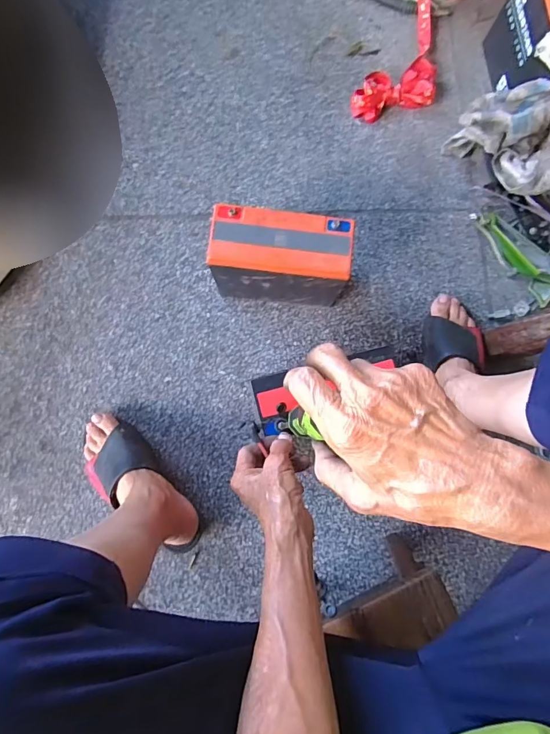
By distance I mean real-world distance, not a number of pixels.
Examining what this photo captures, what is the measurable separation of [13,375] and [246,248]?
43.8 cm

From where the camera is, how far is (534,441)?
420mm

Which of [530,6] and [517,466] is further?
[530,6]

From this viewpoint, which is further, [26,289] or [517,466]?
[26,289]

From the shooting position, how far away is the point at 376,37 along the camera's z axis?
2.560 ft

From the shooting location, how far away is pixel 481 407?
0.507 metres

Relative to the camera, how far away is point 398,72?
0.768m

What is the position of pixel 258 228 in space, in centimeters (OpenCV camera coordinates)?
(-2.1, -17.6, 53.8)

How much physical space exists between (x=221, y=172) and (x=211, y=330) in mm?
282

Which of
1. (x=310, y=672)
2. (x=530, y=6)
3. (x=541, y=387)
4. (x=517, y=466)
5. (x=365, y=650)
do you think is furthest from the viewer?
(x=530, y=6)

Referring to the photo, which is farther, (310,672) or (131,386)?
(131,386)

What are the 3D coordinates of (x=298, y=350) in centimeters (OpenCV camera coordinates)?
(3.8, -2.8, 69.6)

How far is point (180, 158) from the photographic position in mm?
740

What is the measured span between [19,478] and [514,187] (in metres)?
0.912

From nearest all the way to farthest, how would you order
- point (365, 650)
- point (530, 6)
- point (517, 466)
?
point (517, 466) → point (365, 650) → point (530, 6)

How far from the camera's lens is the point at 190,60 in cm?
76.8

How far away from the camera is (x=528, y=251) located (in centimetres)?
71.2

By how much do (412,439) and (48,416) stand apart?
611 mm

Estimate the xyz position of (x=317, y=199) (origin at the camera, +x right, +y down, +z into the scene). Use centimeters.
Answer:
(7.3, -28.7, 72.6)

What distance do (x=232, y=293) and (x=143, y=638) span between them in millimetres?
516

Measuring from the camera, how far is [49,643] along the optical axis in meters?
0.243

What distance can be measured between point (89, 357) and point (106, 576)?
1.393ft

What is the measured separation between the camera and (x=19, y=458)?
666 mm
